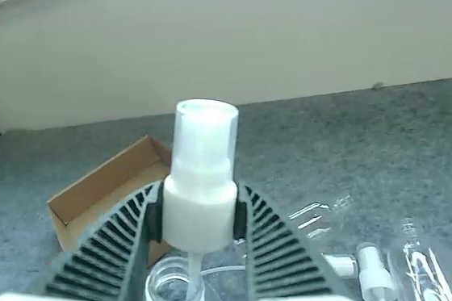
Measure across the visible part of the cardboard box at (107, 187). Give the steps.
Actual size ≈ 15.8 cm
Edges: (55, 229), (162, 144)
Apparent size = √((162 − 55)² + (229 − 144)²) = 137 px
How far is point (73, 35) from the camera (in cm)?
55.6
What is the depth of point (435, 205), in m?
0.311
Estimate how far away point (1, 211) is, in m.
0.530
